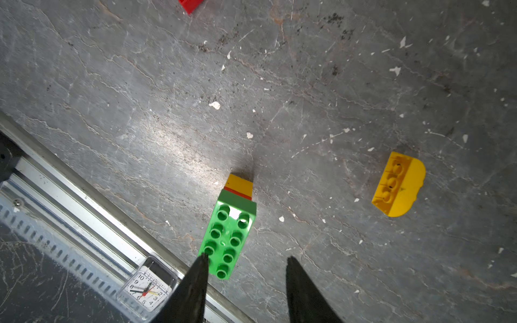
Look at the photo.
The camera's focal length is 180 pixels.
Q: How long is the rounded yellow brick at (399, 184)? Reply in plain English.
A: Along its longest axis, the rounded yellow brick at (399, 184) measures 64 mm.
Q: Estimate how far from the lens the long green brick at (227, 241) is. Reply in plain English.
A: The distance from the camera to the long green brick at (227, 241) comes out to 144 mm.
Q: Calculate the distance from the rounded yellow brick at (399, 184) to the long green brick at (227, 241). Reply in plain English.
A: Straight-line distance, the rounded yellow brick at (399, 184) to the long green brick at (227, 241): 192 mm.
